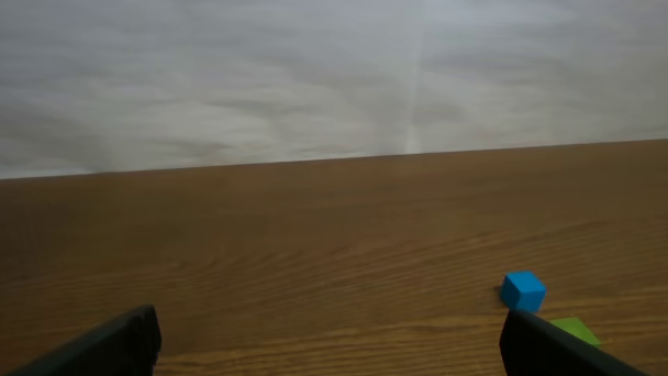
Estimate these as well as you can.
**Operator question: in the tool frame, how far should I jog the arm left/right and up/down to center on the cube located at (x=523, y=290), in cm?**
16.9 right and 14.6 down

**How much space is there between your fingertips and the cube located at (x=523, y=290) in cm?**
29.5

